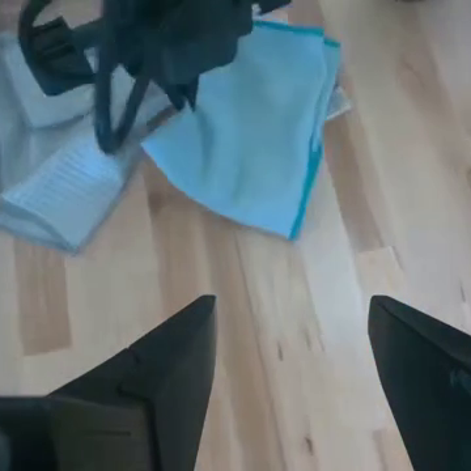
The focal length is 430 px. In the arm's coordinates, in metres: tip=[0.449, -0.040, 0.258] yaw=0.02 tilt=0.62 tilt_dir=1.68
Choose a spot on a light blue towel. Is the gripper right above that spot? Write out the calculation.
Light blue towel: at (250, 124)
Going straight down, the gripper lands at: (282, 338)
Error right in the image ≈ -0.028 m
Error up in the image ≈ 0.194 m
Image right, in the arm's axes = (cos(yaw), sin(yaw)) = (cos(0.02), sin(0.02)) = (1.000, 0.020)
Image up, in the arm's axes = (-sin(yaw), cos(yaw)) = (-0.020, 1.000)
Move = error right × image right + error up × image up = -0.028 × (1.000, 0.020) + 0.194 × (-0.020, 1.000) = (-0.032, 0.193) m
Target = tip + move = (0.449, -0.040) + (-0.032, 0.193) = (0.417, 0.153) m
Length of the move = √((-0.032)² + 0.193²) = 0.196 m
Lined up (within 0.02 m)? 0.196 ≥ 0.02, so no
